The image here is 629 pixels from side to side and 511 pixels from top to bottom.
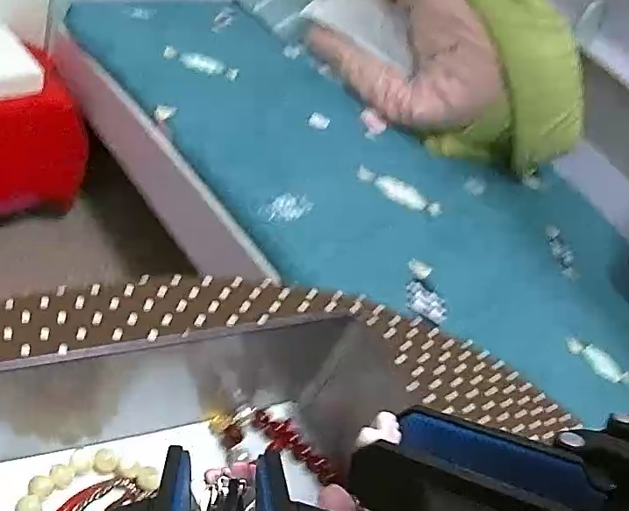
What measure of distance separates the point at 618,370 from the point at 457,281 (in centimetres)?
40.1

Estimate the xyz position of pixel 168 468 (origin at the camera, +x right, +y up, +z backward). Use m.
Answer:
(-0.030, -0.045, -0.104)

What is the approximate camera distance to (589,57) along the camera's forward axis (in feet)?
4.331

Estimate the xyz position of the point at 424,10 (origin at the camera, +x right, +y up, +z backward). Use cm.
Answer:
(27.4, 57.7, -116.1)

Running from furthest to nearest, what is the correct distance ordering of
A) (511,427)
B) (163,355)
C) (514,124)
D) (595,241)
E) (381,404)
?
(595,241), (514,124), (511,427), (381,404), (163,355)

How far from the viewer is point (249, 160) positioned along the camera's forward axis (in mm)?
902

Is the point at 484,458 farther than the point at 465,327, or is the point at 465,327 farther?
the point at 465,327

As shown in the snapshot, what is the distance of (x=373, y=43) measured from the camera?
1.261m

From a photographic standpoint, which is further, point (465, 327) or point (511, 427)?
point (465, 327)

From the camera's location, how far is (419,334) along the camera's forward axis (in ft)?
1.009

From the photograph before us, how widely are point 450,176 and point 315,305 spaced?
95.6 centimetres

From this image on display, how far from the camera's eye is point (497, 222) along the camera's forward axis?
43.85 inches

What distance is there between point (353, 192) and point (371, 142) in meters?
0.229

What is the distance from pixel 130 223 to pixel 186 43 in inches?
18.44

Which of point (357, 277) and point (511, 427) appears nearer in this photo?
point (511, 427)

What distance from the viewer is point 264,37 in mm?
1353

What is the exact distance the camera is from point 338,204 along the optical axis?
0.906 m

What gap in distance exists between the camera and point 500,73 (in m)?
1.125

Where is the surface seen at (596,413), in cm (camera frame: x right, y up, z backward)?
(49.3, -24.6, -80.2)

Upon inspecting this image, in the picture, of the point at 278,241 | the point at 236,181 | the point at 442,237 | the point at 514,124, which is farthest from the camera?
the point at 514,124

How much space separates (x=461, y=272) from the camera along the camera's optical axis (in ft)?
3.001

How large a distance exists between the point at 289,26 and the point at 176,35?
0.350m

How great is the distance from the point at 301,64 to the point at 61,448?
1.266m
